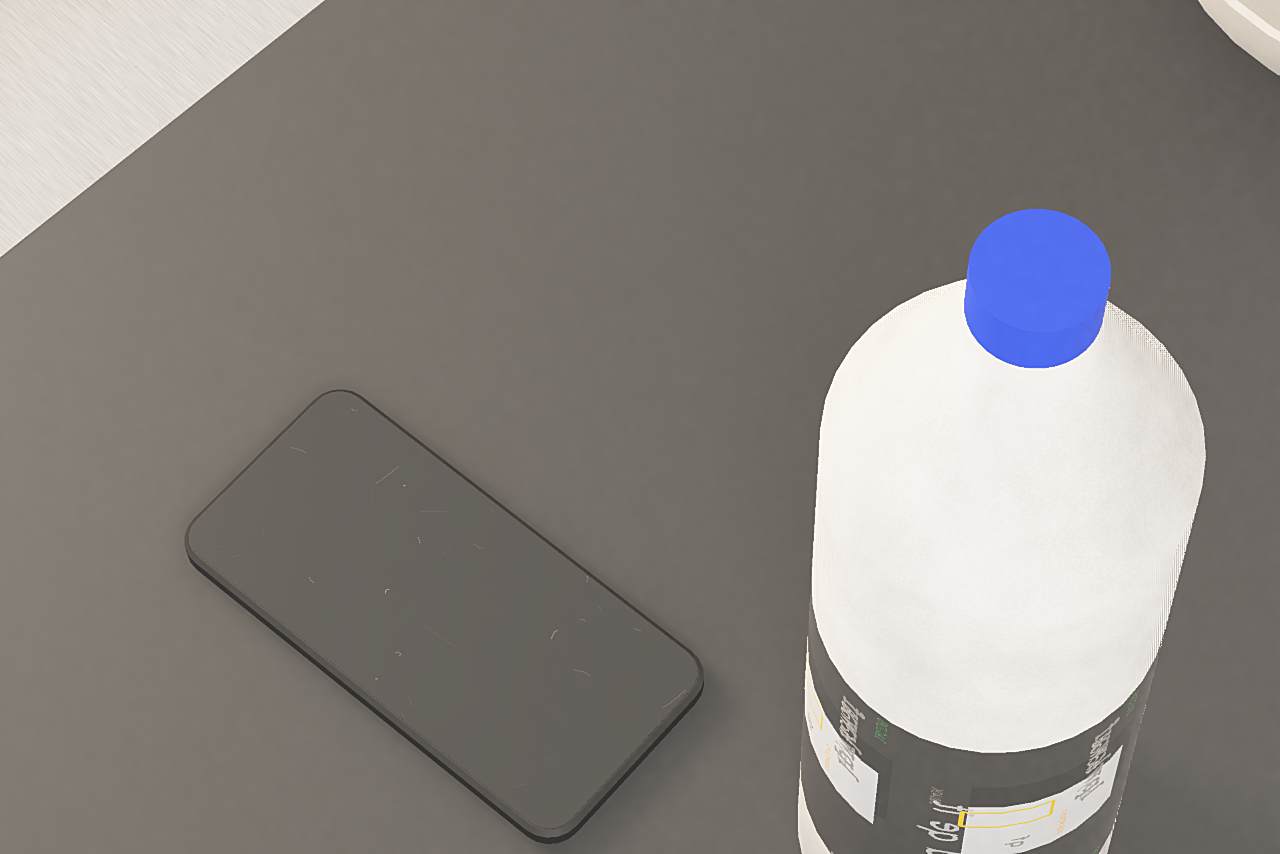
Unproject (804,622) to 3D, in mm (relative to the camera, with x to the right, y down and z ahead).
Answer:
(48, 57, 1097)

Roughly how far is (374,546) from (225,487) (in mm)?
49

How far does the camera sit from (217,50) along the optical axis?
1943mm

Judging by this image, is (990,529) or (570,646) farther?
(570,646)

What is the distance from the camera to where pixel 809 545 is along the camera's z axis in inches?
43.65

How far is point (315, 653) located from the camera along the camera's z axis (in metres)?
1.086

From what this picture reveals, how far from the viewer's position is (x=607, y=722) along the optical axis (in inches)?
42.30

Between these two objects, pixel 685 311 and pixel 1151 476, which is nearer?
pixel 1151 476

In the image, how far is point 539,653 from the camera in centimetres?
108.5

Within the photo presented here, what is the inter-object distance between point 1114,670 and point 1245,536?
0.760 ft

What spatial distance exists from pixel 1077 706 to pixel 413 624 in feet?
0.848

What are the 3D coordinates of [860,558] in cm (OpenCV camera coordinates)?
(5.0, 3.0, 85.5)

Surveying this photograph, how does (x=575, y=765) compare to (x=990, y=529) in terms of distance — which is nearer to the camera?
(x=990, y=529)

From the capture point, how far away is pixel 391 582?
1096 mm

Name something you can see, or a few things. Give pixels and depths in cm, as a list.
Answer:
- phone (445, 615): 109.1 cm

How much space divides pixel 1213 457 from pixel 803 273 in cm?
13.7

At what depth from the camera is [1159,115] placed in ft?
3.860

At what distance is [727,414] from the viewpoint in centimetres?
112.9
